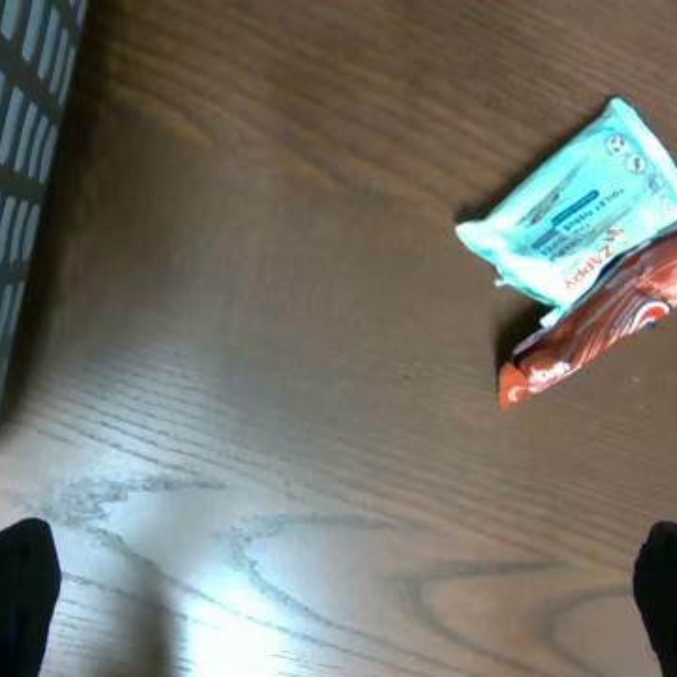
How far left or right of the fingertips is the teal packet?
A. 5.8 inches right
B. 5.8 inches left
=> A
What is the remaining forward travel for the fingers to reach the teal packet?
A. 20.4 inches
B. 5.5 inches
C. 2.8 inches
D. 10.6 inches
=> D
